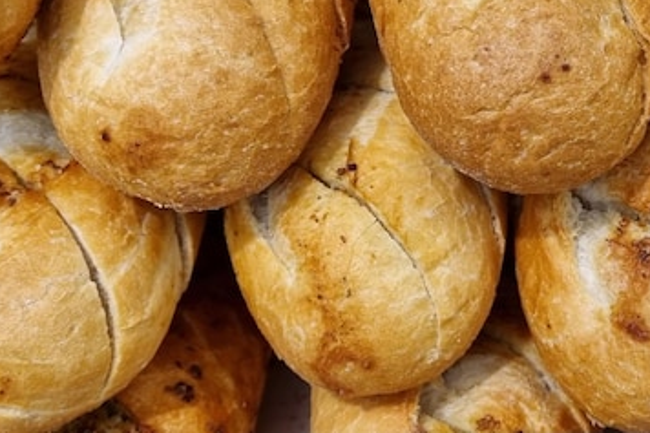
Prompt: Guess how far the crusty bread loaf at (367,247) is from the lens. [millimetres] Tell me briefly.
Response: The crusty bread loaf at (367,247) sits about 426 mm away.

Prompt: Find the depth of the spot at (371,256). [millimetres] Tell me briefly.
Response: Somewhere near 425 mm.

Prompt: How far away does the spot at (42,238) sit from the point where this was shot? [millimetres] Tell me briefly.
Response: The spot at (42,238) sits about 422 mm away.

